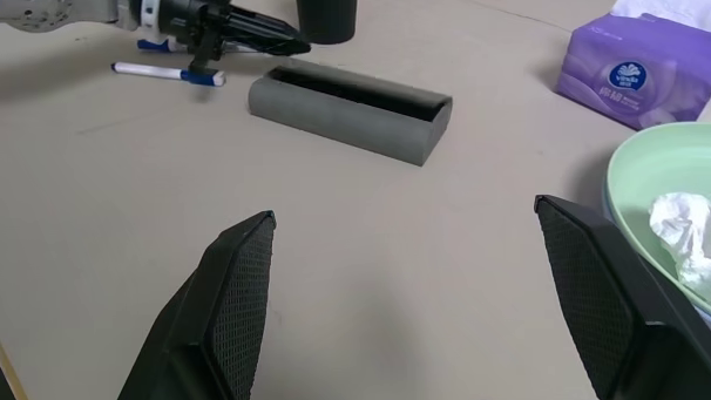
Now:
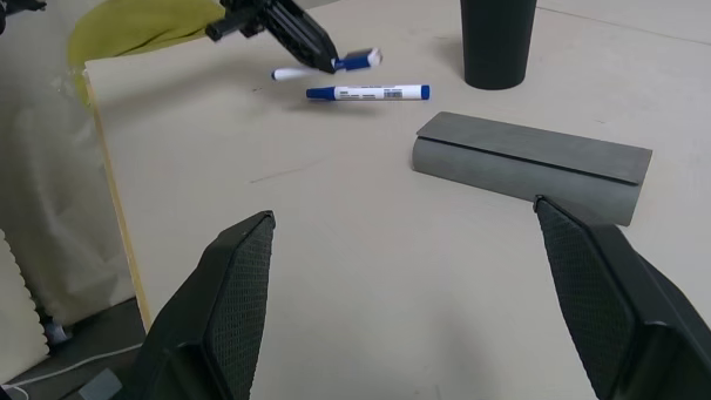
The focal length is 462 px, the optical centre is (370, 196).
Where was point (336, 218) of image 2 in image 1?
[171, 160]
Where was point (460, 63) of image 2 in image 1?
[295, 18]
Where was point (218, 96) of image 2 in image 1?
[35, 41]
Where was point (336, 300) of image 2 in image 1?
[171, 231]
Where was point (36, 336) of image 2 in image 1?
out of view
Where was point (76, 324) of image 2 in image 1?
out of view
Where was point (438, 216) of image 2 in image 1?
[269, 155]
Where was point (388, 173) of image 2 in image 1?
[224, 118]
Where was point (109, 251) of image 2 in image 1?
out of view
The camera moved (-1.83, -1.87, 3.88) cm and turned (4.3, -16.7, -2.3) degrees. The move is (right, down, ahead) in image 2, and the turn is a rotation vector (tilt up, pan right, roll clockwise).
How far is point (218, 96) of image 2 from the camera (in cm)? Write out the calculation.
In image 1: (35, 41)
Lens distortion: small
With the camera's turn undone = (35, 41) rotated by (-4.3, 16.7, 2.3) degrees = (218, 89)
Disparity in y = 89 − 96 = -7 px, too small to triangulate
Depth ≈ 51.6 cm
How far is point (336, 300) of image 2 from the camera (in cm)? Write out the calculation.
In image 1: (171, 231)
Lens distortion: small
With the camera's turn undone = (171, 231) rotated by (-4.3, 16.7, 2.3) degrees = (314, 257)
Disparity in y = 257 − 300 = -43 px
Pixels from centre = 257 − 196 = 61 px
Depth = (focal length × move down − pixels from centre × move ahead) ÷ disparity = (462 × (-1.87) − 61 × 3.88) ÷ (-43) = (-863.94 − 236.68) ÷ (-43) = -1100.62 ÷ (-43) = 25.6 cm
